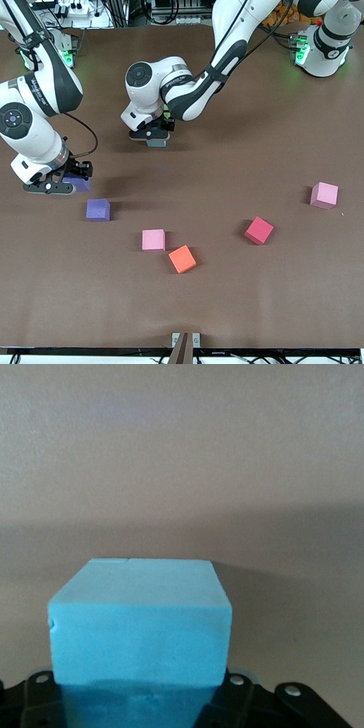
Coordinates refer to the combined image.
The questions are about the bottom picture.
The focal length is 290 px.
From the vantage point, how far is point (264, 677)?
167 mm

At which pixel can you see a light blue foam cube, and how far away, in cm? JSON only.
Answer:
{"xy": [140, 626], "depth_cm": 9.8}

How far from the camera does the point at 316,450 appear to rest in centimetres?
14.0

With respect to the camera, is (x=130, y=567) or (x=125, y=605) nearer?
(x=125, y=605)

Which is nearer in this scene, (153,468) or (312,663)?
(153,468)

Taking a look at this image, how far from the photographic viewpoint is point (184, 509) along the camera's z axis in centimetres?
14.4

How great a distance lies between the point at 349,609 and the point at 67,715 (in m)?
0.144

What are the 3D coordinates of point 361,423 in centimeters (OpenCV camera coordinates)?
(8.2, -5.6, 13.8)

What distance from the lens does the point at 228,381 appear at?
5.23 inches

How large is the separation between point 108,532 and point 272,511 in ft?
0.269

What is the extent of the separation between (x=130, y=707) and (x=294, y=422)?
0.139 metres

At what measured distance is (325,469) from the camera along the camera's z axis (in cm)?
14.2

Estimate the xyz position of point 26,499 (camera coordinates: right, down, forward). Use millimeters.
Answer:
(-77, -23, 142)

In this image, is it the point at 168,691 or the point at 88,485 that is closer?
the point at 168,691

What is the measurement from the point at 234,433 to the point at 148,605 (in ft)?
0.296

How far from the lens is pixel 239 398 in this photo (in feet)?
0.441

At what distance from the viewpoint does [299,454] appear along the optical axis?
14.1 centimetres

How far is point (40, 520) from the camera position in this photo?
144mm
